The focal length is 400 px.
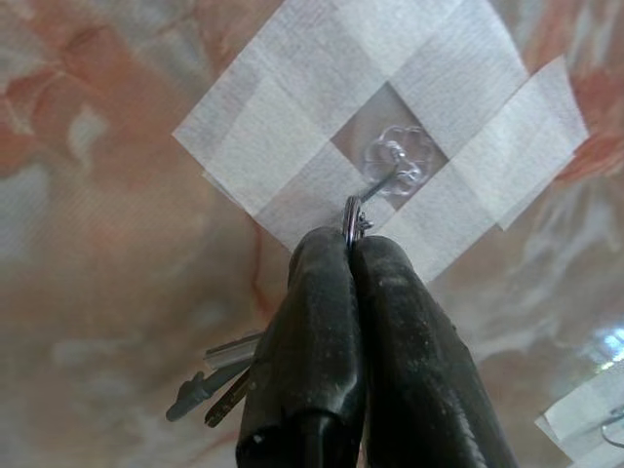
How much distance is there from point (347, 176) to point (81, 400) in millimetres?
128

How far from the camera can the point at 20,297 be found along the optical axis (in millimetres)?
122

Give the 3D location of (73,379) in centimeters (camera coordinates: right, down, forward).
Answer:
(-8.5, 5.6, 14.0)

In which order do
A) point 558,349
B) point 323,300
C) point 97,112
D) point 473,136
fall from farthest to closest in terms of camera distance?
point 558,349
point 473,136
point 97,112
point 323,300

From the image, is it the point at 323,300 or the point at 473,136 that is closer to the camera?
the point at 323,300

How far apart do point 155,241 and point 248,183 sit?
3.4 cm

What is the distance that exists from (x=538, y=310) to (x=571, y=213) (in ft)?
0.155

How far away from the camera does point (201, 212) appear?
0.121m

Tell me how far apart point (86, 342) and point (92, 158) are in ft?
0.218

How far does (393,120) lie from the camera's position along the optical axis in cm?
11.9

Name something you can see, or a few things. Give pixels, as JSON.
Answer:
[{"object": "gripped keys", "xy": [215, 383]}, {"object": "metal key ring", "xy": [351, 219]}]

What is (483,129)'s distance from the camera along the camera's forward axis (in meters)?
0.126

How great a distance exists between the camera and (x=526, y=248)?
0.501ft

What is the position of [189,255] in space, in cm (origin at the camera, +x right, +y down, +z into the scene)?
(-3.9, 1.0, 12.7)

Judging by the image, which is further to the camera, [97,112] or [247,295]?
[247,295]

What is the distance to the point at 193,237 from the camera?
12.4 cm

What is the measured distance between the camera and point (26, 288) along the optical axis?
0.121m

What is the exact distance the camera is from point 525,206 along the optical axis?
14.3cm
